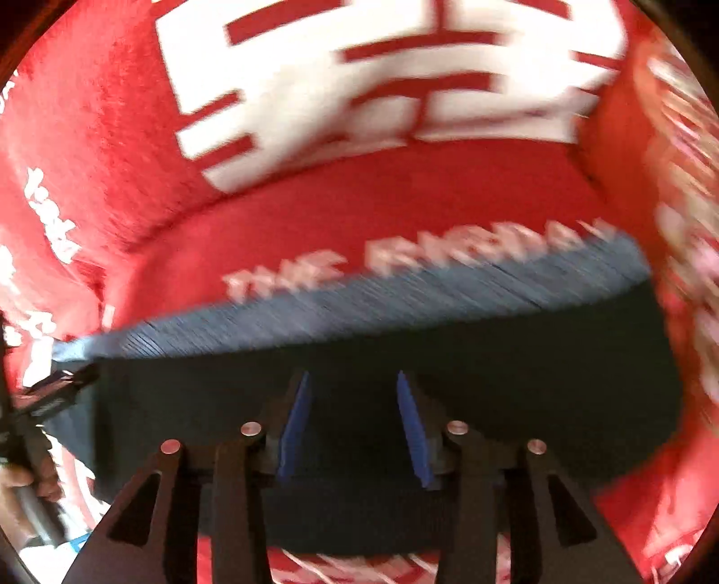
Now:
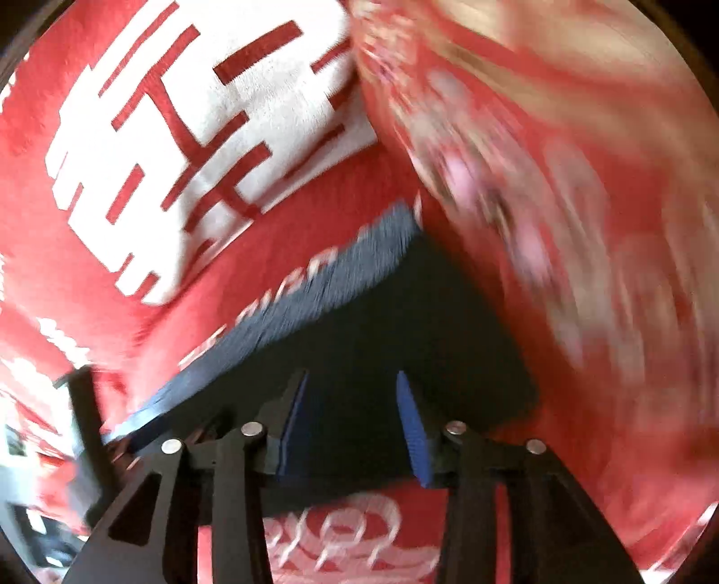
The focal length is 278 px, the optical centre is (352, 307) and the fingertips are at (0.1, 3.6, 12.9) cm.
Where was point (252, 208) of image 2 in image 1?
[420, 128]
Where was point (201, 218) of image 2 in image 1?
[375, 101]
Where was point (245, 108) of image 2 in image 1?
[504, 33]
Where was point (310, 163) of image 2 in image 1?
[505, 124]
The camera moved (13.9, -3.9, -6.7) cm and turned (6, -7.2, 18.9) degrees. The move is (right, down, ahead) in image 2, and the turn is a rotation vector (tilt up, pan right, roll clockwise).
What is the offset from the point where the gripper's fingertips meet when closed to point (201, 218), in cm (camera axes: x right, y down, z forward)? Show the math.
Match in image 1: (375, 101)
Lens distortion: too large to triangulate
Estimated depth: about 23.6 cm
Right of the camera: about -15.0 cm
Down from the camera: about -8.8 cm
From the fingertips = (right, down, depth) - fingertips = (-15.0, -8.8, 23.6) - (0.1, 3.6, 12.9) = (-15.1, -12.4, 10.7) cm
Is that point where the fingertips would close? no
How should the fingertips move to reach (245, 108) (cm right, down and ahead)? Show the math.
Match in image 1: (504, 33)
Lens distortion: too large to triangulate
Estimated depth: about 17.1 cm
Right of the camera: about -8.8 cm
Down from the camera: about -16.2 cm
From the fingertips = (right, down, depth) - fingertips = (-8.8, -16.2, 17.1) - (0.1, 3.6, 12.9) = (-8.9, -19.8, 4.2) cm
Is that point where the fingertips would close? no
